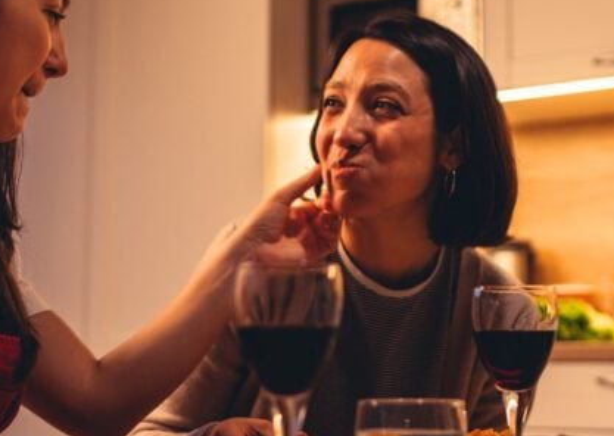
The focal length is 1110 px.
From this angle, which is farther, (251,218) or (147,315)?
(147,315)

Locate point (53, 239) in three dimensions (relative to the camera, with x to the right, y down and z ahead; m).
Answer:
(-0.75, 0.06, 3.25)

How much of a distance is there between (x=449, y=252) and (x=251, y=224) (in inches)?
19.5

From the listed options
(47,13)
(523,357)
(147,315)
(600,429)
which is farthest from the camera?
(147,315)

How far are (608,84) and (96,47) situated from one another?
147 cm

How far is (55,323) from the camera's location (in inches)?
51.8

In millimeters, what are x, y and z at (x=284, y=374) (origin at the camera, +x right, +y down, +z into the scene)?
(-15, 108, 761)

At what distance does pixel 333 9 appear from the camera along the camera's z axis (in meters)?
3.19

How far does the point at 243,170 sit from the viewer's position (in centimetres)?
303

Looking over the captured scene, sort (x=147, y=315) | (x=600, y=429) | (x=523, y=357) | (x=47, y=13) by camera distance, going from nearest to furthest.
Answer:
(x=523, y=357), (x=47, y=13), (x=600, y=429), (x=147, y=315)

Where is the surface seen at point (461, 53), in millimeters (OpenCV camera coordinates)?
(252, -268, 1819)

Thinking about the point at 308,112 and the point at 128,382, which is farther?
the point at 308,112

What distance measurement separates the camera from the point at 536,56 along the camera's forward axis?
113 inches

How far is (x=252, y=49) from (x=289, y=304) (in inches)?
92.1

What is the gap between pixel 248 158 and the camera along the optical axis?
3.02m

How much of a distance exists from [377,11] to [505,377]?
2218 millimetres

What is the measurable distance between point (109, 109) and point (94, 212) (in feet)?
1.01

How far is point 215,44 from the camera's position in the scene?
311 centimetres

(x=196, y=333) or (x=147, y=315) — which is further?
(x=147, y=315)

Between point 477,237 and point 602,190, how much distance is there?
145 centimetres

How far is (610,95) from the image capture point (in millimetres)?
2941

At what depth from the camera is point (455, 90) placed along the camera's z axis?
181 centimetres

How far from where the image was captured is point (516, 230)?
3.23 metres
